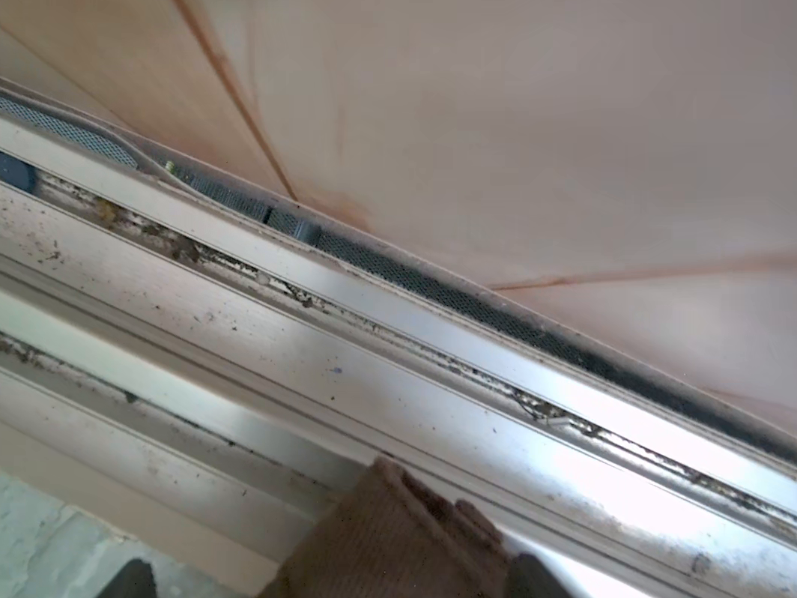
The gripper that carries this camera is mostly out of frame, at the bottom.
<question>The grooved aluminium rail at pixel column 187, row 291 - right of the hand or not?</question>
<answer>no</answer>
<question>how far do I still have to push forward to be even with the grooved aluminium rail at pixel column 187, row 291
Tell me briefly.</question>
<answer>3.3 in from the fingertips.</answer>
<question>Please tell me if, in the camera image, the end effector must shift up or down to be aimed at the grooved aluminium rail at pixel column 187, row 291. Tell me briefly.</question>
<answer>Camera frame says up.</answer>
